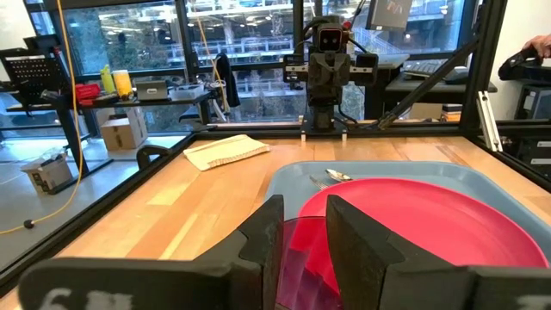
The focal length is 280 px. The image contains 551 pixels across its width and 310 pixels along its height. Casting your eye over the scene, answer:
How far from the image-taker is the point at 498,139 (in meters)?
0.67

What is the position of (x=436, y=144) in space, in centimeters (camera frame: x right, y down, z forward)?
(42.6, -3.5, 74.3)

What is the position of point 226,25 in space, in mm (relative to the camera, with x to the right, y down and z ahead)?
(-574, -1482, 3114)

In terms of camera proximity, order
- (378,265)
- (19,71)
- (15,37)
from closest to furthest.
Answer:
1. (378,265)
2. (19,71)
3. (15,37)

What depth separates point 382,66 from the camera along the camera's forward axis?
1.12 metres

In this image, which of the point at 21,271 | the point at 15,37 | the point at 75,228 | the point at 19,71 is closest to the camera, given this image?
the point at 21,271

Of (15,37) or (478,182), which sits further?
(15,37)

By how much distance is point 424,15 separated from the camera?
120.15 inches

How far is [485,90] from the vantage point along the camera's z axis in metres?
0.72

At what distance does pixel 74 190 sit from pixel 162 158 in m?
2.43

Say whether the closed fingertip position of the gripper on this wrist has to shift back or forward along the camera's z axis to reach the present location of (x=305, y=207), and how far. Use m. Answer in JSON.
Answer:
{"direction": "forward", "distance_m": 0.276}

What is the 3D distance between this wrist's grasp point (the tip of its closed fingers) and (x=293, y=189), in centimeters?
41.3

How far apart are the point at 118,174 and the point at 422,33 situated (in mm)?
3579

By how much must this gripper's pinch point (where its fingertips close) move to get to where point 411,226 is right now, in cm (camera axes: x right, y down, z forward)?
(17.7, 7.7, 27.7)

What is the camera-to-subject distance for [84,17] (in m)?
3.22

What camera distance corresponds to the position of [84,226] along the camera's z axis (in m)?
0.45

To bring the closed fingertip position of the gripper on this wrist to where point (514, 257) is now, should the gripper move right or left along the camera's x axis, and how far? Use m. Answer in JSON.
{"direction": "right", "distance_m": 0.252}

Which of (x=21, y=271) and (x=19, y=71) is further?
(x=19, y=71)

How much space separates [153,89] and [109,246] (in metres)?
1.86

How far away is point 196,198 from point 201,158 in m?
0.20

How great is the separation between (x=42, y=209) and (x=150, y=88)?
4.690 ft

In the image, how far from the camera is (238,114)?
3.31 metres

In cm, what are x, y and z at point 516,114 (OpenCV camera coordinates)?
(230.0, -40.8, 265.2)

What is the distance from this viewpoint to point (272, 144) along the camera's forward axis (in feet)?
2.67

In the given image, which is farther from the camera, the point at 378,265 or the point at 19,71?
the point at 19,71

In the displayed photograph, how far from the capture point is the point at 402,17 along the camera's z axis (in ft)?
4.33

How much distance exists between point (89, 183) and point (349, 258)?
3096mm
